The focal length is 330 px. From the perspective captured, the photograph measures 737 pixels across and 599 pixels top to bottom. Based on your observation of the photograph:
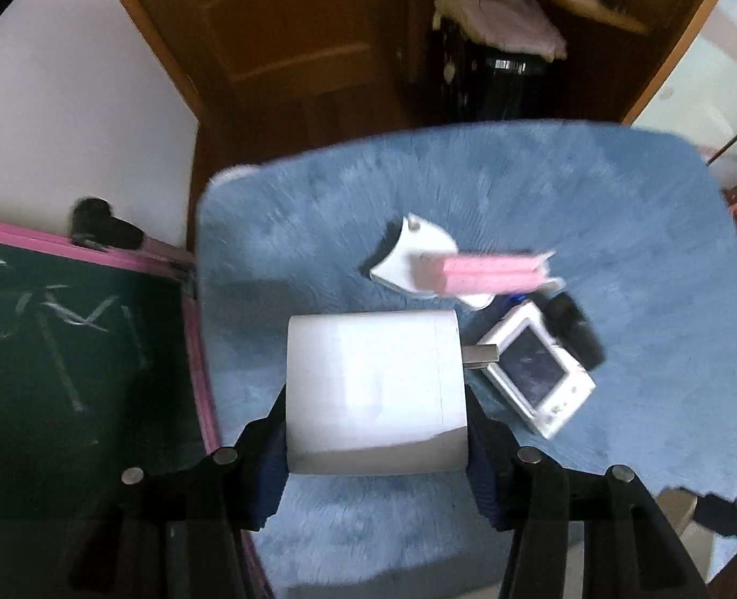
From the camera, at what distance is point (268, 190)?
0.27 m

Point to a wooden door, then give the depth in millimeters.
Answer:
(293,28), 792 millimeters

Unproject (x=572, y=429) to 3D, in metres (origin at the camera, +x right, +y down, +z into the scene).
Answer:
(0.160, 0.102, 0.210)

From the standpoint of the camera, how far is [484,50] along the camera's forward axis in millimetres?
639

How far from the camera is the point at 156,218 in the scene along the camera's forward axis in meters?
0.78

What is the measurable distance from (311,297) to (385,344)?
16.2 cm

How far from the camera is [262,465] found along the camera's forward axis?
0.07 metres

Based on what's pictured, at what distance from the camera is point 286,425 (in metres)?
0.09

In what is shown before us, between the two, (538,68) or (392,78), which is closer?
(538,68)

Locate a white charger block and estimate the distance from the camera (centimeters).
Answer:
(374, 378), 9.1 centimeters

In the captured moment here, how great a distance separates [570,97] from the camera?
0.67 metres

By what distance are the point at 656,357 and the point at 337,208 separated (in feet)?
1.05

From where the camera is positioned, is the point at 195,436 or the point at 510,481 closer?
the point at 510,481

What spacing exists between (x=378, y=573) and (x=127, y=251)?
42.7 cm

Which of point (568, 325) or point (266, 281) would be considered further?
point (266, 281)

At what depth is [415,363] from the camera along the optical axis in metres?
0.09

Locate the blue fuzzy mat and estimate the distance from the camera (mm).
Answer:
(643,297), 228 mm

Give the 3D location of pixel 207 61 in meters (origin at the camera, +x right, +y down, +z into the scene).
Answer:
(-0.555, -0.821, 0.818)

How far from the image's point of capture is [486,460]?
0.240 feet

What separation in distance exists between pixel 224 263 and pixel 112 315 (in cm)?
17.4
